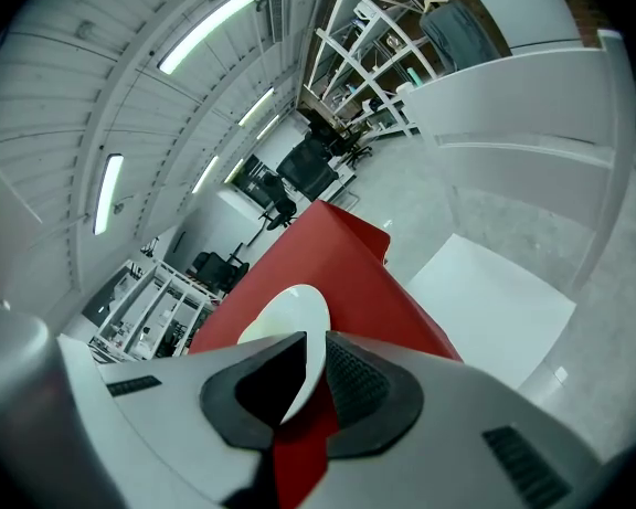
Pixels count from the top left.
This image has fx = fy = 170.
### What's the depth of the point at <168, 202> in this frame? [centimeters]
Roughly 327.7cm from the viewpoint.

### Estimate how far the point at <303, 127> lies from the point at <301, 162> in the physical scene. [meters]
They're about 3.562m apart.

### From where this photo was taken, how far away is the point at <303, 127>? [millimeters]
I'd say 4040mm.

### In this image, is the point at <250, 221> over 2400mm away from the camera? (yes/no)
Yes

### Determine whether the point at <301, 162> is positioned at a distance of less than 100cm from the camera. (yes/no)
No

